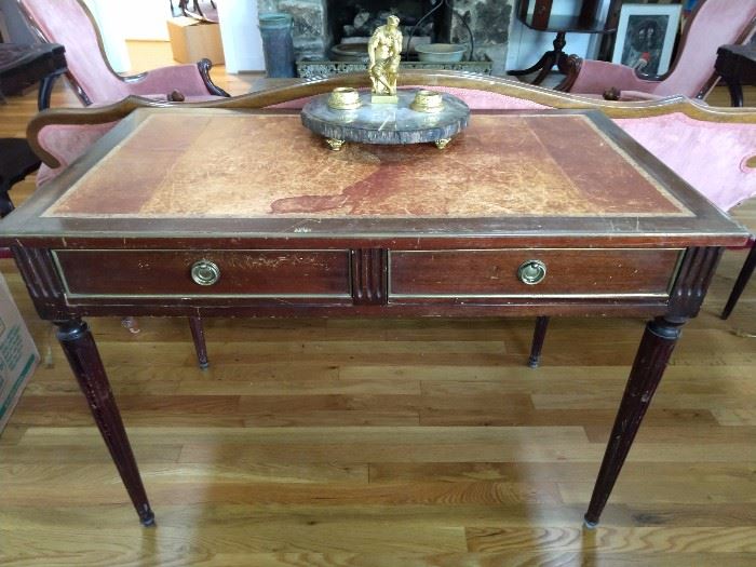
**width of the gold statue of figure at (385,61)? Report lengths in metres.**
0.065 m.

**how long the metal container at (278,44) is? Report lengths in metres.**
0.344 m.

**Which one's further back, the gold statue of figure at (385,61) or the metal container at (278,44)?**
The metal container.

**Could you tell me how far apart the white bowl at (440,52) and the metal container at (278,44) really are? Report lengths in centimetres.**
87.0 cm.

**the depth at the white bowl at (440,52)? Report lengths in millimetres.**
4145 mm.

